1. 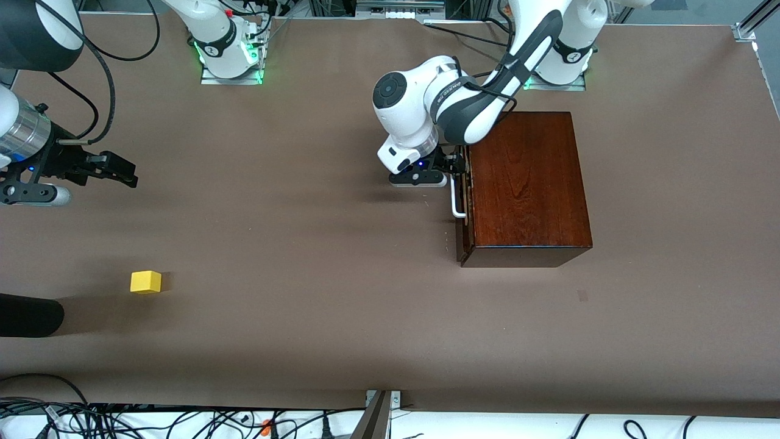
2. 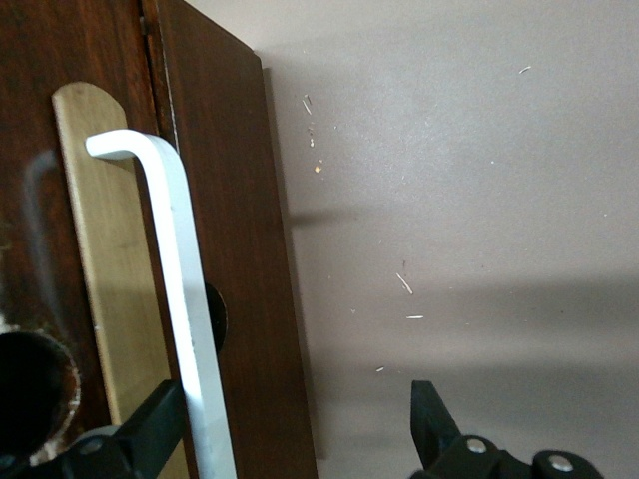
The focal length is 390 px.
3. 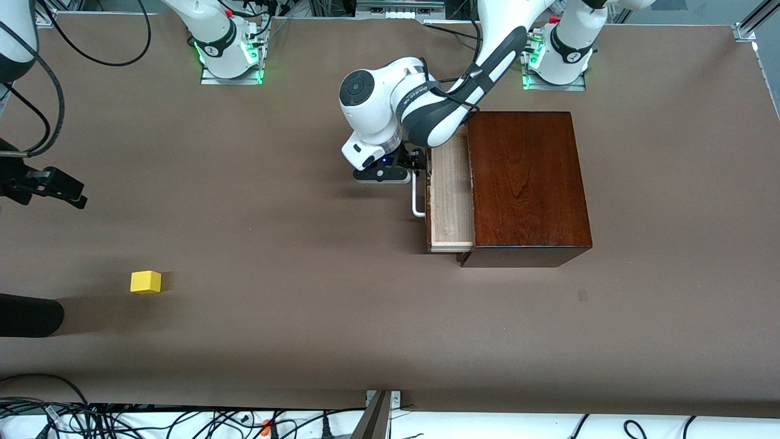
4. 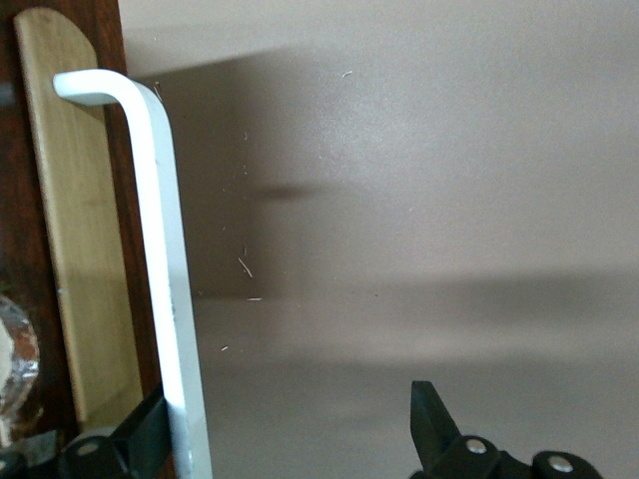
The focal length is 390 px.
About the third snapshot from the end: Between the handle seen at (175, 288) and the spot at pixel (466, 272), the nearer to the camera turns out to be the handle seen at (175, 288).
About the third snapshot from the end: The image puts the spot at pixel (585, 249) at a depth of 225 mm.
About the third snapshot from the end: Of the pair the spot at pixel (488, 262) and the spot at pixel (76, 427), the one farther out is the spot at pixel (488, 262).
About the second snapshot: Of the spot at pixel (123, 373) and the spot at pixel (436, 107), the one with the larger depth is the spot at pixel (436, 107).
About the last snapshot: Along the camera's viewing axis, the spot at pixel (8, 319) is 119 mm out.
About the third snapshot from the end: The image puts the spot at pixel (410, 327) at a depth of 266 mm.
